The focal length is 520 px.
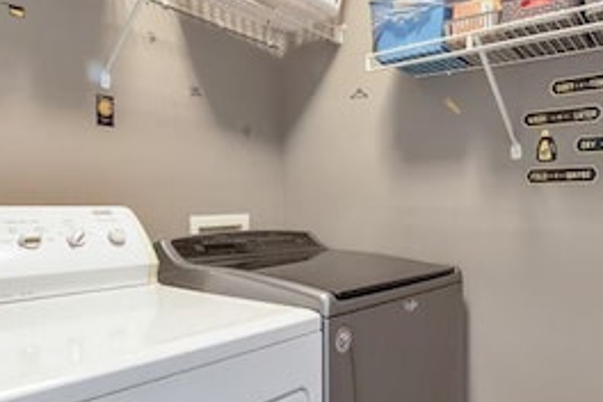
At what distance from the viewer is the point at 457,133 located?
1693mm

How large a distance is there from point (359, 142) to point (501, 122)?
0.53 meters

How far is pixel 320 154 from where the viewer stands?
2.06 metres

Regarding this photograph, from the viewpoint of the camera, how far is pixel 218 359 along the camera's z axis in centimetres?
83

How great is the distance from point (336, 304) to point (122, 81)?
105 cm

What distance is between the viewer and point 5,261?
1.17 meters

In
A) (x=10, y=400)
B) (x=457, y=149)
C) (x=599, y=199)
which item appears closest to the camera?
(x=10, y=400)

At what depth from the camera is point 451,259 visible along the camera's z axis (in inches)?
66.8

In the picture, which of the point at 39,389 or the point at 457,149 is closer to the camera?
the point at 39,389

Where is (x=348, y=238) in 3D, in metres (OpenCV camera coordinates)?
(0.19, 0.15, 1.96)

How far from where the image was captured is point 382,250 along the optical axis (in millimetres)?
1861

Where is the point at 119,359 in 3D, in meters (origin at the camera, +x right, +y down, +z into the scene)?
(-0.24, 0.22, 0.73)

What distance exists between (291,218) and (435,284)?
82cm

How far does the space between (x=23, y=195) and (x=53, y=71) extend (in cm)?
36

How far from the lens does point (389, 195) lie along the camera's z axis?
6.08 feet

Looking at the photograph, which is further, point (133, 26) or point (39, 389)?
point (133, 26)

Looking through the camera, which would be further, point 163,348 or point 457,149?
point 457,149

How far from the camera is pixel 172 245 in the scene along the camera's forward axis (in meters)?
1.50

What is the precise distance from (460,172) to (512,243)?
286mm

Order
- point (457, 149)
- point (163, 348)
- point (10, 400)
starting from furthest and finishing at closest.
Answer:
point (457, 149) → point (163, 348) → point (10, 400)

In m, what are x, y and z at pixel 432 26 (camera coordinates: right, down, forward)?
(0.39, -0.50, 1.49)

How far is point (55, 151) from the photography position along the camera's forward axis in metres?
1.52

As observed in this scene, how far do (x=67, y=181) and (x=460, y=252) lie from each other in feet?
4.02
